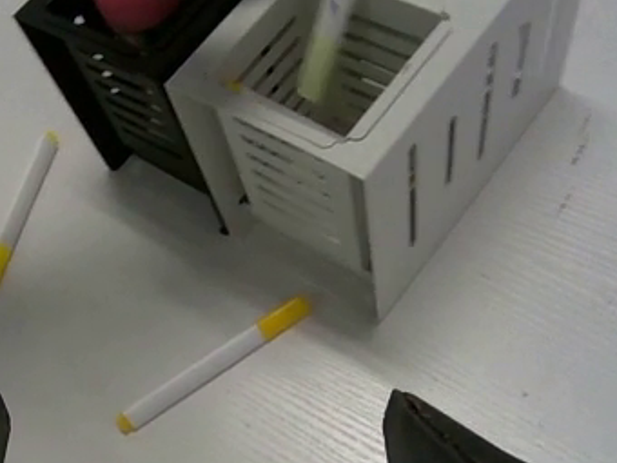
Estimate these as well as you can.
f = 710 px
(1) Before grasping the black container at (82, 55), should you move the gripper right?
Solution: no
